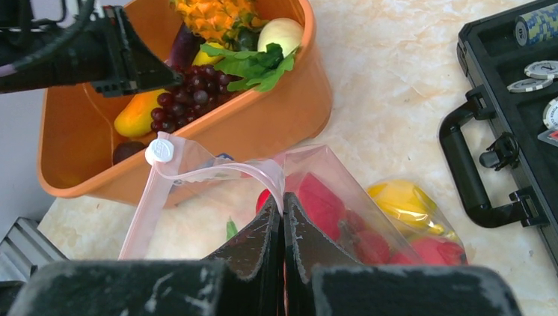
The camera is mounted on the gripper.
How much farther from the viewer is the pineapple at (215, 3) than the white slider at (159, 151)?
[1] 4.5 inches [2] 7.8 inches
2
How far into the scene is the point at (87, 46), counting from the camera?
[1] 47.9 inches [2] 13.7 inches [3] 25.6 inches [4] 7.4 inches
2
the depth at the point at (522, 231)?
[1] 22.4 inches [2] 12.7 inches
2
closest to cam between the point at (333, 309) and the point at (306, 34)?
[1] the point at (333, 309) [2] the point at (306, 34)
1
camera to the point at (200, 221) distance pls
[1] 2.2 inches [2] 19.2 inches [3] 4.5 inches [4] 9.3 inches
2
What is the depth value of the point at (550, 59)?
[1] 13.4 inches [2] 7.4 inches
1
